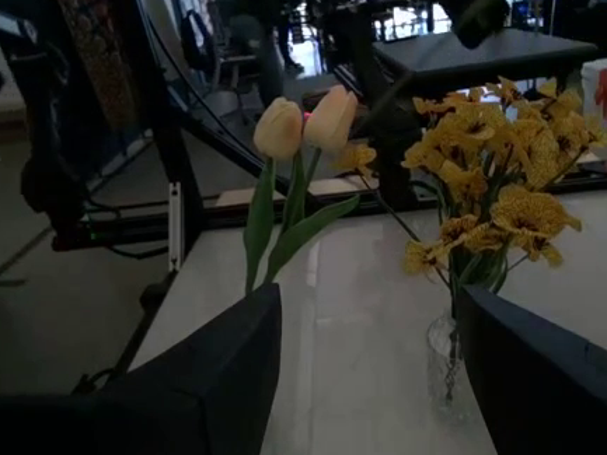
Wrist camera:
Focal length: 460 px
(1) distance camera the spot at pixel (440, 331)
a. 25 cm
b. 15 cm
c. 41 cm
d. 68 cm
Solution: c
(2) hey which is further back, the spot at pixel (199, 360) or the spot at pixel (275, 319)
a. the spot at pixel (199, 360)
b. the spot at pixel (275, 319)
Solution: b
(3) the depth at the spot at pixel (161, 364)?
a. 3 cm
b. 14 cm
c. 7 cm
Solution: c
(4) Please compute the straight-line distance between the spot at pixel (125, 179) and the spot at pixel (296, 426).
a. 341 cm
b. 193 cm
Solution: a
